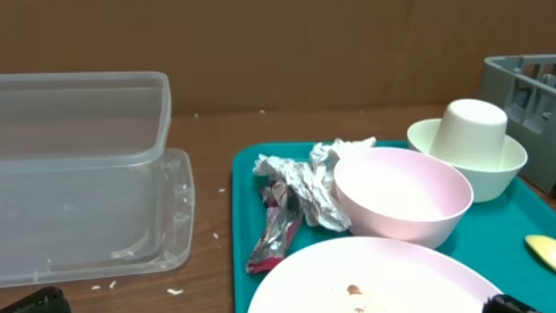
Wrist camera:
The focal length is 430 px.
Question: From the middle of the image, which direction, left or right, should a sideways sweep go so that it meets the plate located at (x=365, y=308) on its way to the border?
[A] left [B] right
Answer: B

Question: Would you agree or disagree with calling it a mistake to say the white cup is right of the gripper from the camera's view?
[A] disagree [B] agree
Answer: A

